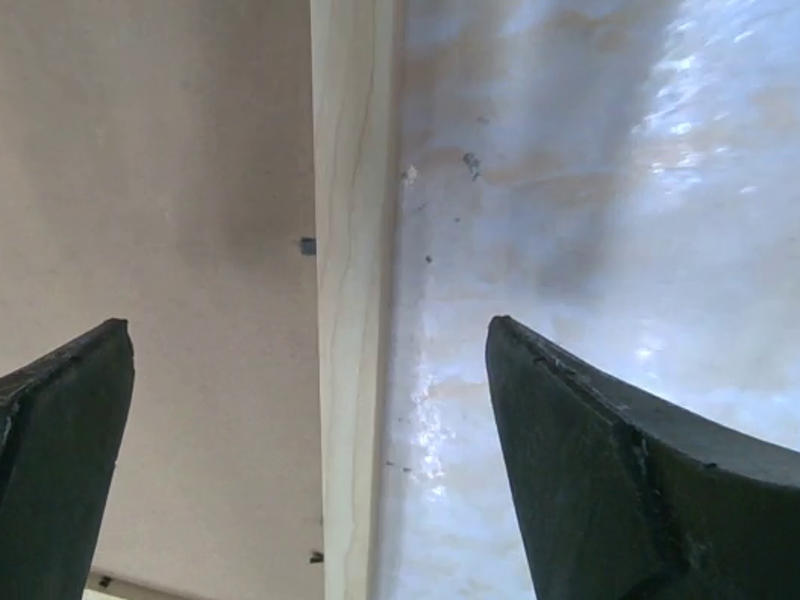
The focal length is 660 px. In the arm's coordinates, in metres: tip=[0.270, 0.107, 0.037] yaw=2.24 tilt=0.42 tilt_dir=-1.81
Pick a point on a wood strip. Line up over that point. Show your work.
Wood strip: at (355, 282)
Spot straight below the gripper: (330, 283)
Gap right in the picture ≈ 0.006 m
Gap up in the picture ≈ 0.001 m
Picture right, in the arm's axes = (cos(yaw), sin(yaw)) = (cos(2.24), sin(2.24)) = (-0.620, 0.784)
Picture up, in the arm's axes = (-sin(yaw), cos(yaw)) = (-0.784, -0.620)
Move = gap right × picture right + gap up × picture up = 0.006 × (-0.620, 0.784) + 0.001 × (-0.784, -0.620) = (-0.005, 0.004) m
Target = tip + move = (0.270, 0.107) + (-0.005, 0.004) = (0.265, 0.111) m
Length of the move = √((-0.005)² + 0.004²) = 0.006 m
Lined up before moving (within 0.02 m)? 0.006 < 0.02, so yes
